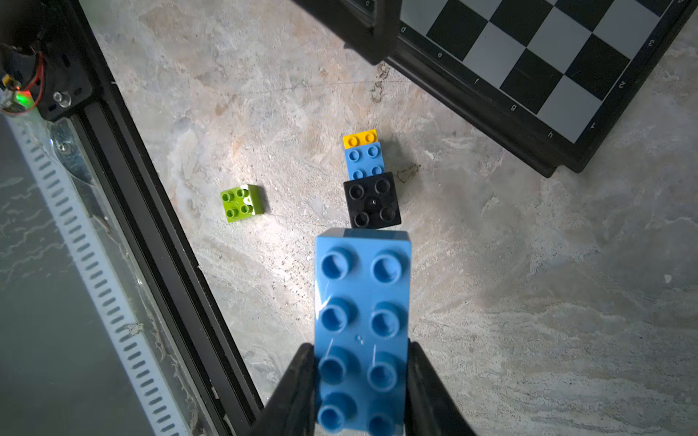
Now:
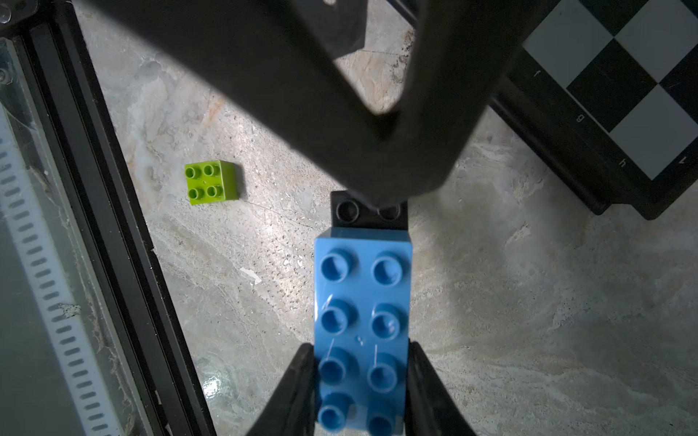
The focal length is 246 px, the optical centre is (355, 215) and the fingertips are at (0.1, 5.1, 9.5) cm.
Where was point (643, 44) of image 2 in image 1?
[548, 49]
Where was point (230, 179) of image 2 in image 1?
[256, 198]
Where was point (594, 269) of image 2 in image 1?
[554, 220]
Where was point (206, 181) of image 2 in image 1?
[238, 202]
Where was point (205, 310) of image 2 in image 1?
[247, 309]
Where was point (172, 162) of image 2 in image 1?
[207, 193]
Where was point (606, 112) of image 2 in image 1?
[531, 100]
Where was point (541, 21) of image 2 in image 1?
[473, 45]
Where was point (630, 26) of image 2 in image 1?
[536, 37]
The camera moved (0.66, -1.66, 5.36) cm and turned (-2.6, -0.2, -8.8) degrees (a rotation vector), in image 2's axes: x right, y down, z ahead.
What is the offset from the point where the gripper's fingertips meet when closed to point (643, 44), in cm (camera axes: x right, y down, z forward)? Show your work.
Match in image 1: (548, 49)
Lens distortion: small, but non-square pixels can throw off triangulation
Depth: about 15.4 cm
Right of the camera: about 18.2 cm
Down from the camera: about -10.0 cm
Offset = (right, down, depth) - fingertips = (18.2, -10.0, 15.4) - (0.1, 5.1, 9.5) = (18.1, -15.1, 5.9) cm
Between the fingers? no
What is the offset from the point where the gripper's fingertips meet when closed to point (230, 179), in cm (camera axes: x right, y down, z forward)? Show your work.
Match in image 1: (256, 198)
Lens distortion: small
Corrected for the turn = (256, 198) rotated by (2.6, 0.2, 8.8) degrees = (261, 172)
Disparity in x = 261 - 230 = 31 px
Pixels from centre = 261 - 355 = -94 px
Depth = (focal length * move right - pixels from centre * move ahead) / disparity = (246 * 0.66 - (-94) * 5.36) / 31 = (162.36 - (-503.84)) / 31 = 666.2 / 31 = 21.5 cm
Right of the camera: about -11.0 cm
Down from the camera: about -2.9 cm
Offset = (right, down, depth) - fingertips = (-11.0, -2.9, 21.5) - (0.1, 5.1, 9.5) = (-11.1, -8.0, 12.0) cm
Between the fingers? no
